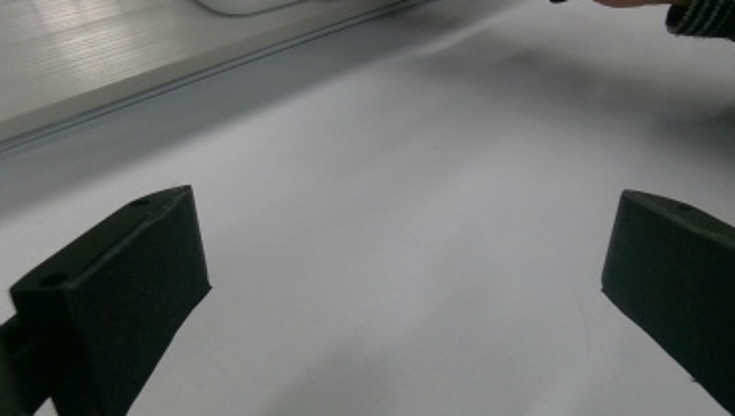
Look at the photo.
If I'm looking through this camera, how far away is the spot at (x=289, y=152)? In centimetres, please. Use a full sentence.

The spot at (x=289, y=152) appears at a camera distance of 21.1 cm.

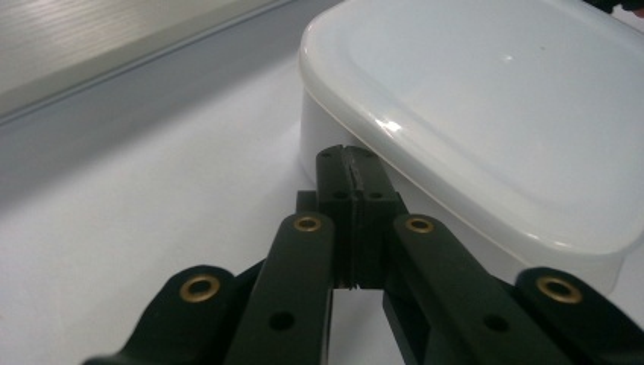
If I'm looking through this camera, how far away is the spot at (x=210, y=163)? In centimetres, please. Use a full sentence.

The spot at (x=210, y=163) appears at a camera distance of 15.3 cm.

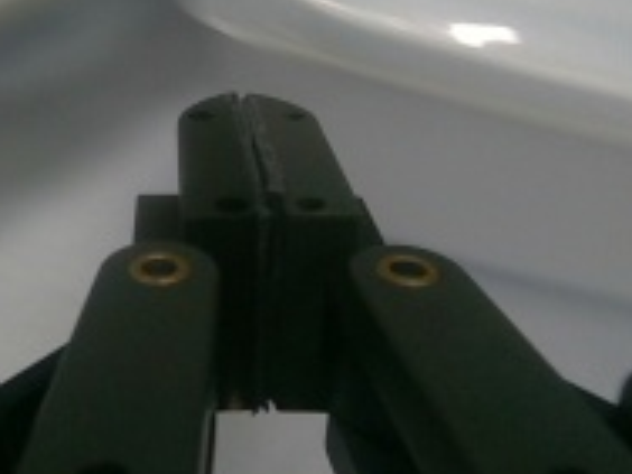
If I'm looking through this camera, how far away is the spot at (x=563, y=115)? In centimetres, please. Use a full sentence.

The spot at (x=563, y=115) appears at a camera distance of 18.4 cm.

